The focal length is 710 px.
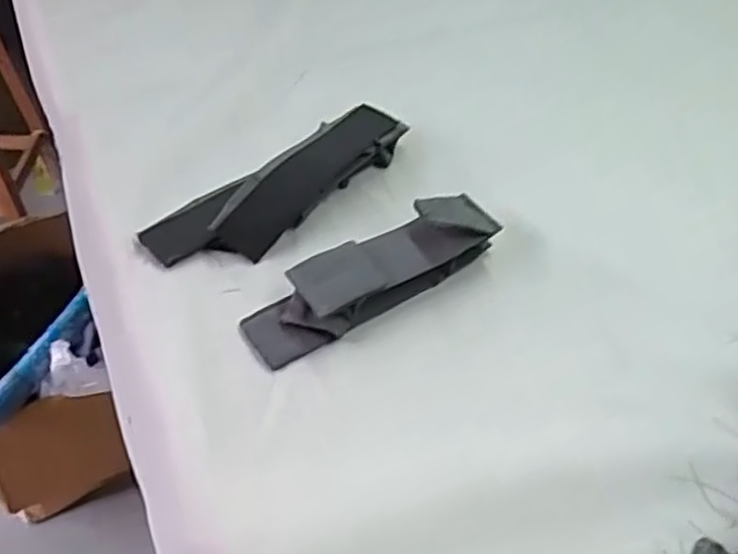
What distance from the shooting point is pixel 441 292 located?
49.8 centimetres

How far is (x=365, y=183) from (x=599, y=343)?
0.229m

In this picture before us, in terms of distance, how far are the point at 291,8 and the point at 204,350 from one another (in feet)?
1.548

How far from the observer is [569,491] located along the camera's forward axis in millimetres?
391

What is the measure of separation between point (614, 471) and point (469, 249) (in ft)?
0.569

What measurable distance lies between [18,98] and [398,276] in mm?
1413

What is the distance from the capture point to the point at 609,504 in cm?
38.9

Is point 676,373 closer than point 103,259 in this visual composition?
Yes

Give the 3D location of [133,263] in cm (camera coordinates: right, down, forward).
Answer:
(-16.7, -0.9, 50.5)

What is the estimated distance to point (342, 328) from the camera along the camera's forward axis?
463mm

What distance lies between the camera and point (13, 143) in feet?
5.336

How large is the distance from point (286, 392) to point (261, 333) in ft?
0.161

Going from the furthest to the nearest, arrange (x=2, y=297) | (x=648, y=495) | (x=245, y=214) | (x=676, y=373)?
(x=2, y=297) → (x=245, y=214) → (x=676, y=373) → (x=648, y=495)

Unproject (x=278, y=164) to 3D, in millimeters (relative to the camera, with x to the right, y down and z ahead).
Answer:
(-69, -85, 539)

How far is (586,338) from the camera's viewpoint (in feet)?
1.502

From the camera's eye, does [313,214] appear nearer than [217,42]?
Yes

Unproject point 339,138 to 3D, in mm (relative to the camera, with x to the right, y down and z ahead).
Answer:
(-23, -110, 567)

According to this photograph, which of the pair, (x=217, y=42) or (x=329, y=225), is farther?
(x=217, y=42)

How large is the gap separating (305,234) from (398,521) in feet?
0.767

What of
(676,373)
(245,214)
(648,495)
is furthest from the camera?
(245,214)

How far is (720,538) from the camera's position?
383mm

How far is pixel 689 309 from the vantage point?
1.618ft

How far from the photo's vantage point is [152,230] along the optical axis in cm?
51.5
